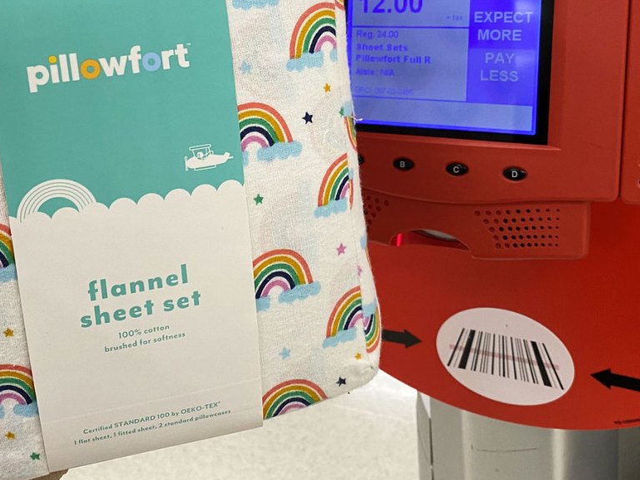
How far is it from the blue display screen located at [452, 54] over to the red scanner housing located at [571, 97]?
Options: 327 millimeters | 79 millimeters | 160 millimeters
79 millimeters
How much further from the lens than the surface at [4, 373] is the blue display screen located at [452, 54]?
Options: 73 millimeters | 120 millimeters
120 millimeters
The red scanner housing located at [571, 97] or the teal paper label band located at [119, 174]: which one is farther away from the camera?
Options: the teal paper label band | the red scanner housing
the red scanner housing
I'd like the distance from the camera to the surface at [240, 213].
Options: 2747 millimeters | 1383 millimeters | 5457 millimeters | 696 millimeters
696 millimeters
